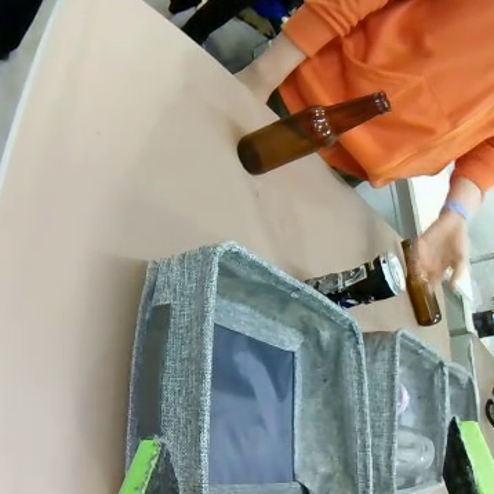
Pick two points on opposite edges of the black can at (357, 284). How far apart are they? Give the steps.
Real size ≈ 4.6 cm
Edges: (352, 269), (364, 304)
Size in pixels = √((364 - 352)² + (304 - 269)²) = 37 px
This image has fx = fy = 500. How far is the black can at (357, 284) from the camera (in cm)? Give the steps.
Distance = focal length × real size / size in pixels = 500 × 4.6 / 37 = 62.2 cm
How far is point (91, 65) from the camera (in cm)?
44.2
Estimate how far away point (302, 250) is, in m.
0.695
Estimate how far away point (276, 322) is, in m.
0.554
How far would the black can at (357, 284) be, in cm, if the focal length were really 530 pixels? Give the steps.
Distance = focal length × real size / size in pixels = 530 × 4.6 / 37 = 65.9 cm
